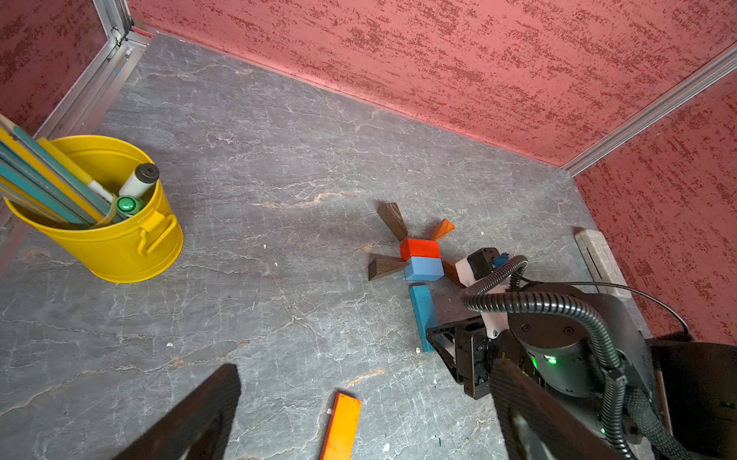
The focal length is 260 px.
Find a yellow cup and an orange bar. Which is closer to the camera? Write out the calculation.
Yellow cup: at (126, 251), depth ≈ 23.7 cm
Orange bar: at (346, 408), depth ≈ 29.6 cm
Depths: 23.7 < 29.6
Answer: yellow cup
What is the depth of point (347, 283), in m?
0.381
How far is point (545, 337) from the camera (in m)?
0.187
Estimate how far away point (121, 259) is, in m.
0.244
